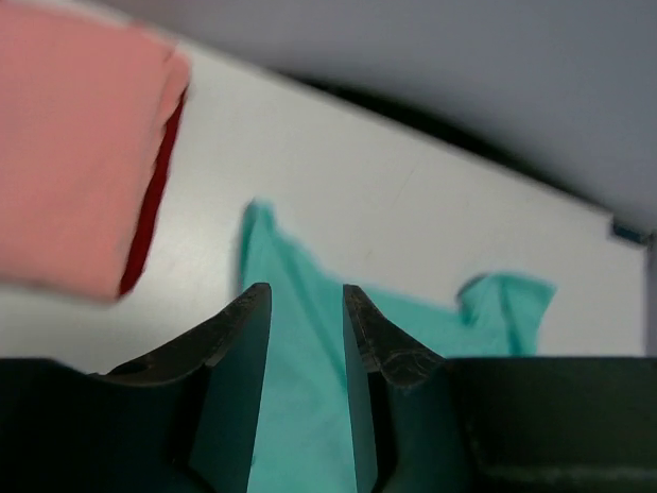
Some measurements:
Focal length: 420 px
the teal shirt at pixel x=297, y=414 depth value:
16.8 inches.
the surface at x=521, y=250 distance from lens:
24.4 inches.
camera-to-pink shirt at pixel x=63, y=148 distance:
11.5 inches.
